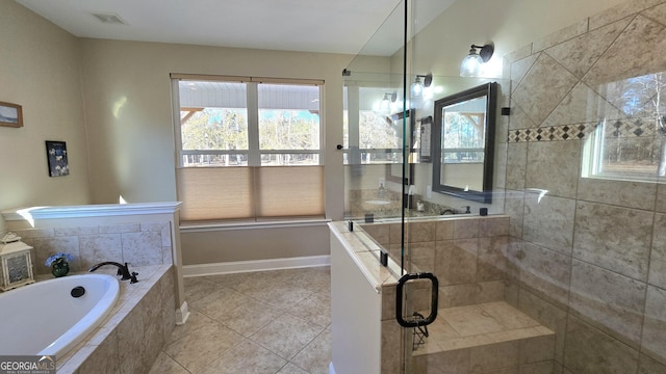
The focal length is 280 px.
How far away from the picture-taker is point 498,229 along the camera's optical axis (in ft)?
6.46

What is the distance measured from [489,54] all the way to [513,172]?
2.80 ft

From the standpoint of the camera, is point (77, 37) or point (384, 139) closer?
point (384, 139)

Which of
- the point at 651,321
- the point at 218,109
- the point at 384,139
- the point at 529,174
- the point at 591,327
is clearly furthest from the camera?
the point at 218,109

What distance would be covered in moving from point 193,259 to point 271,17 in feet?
9.24

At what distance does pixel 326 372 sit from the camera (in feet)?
6.28

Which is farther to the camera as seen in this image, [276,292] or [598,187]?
[276,292]

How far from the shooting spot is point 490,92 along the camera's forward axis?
198 centimetres

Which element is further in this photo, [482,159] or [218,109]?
[218,109]

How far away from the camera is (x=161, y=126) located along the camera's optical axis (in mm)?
3217

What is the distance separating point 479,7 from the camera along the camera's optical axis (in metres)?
2.03

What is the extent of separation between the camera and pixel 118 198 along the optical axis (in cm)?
323

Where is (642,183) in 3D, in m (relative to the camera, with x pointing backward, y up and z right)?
(-1.24, 0.02, 1.37)

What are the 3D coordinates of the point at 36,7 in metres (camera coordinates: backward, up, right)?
(-2.40, 1.54, -2.53)

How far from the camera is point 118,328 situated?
159 cm

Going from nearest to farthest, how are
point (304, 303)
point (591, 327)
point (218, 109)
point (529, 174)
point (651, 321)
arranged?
1. point (651, 321)
2. point (591, 327)
3. point (529, 174)
4. point (304, 303)
5. point (218, 109)

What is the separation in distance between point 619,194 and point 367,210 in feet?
4.30

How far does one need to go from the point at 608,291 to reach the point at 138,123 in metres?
4.18

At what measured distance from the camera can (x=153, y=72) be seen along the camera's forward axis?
3152mm

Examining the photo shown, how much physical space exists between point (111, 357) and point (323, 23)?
2998mm

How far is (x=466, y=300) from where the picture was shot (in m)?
1.96

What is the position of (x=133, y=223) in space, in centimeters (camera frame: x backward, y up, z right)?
(-230, -30, -164)

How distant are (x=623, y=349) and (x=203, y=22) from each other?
3.76m
